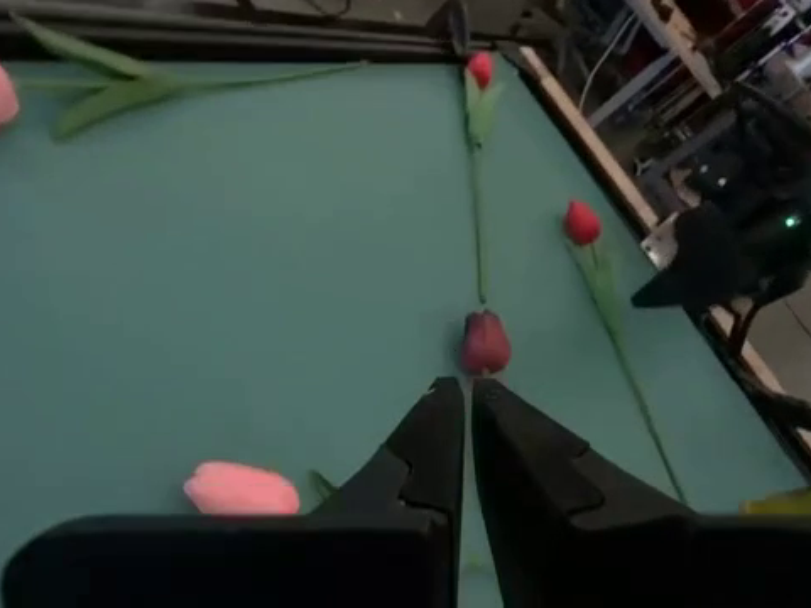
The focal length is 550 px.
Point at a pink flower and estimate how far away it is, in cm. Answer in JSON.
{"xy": [232, 488], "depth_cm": 22.1}
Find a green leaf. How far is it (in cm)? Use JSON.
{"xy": [103, 59], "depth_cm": 29.3}
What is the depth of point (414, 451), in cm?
7.3
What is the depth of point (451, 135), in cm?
51.5
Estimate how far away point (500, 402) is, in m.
0.091
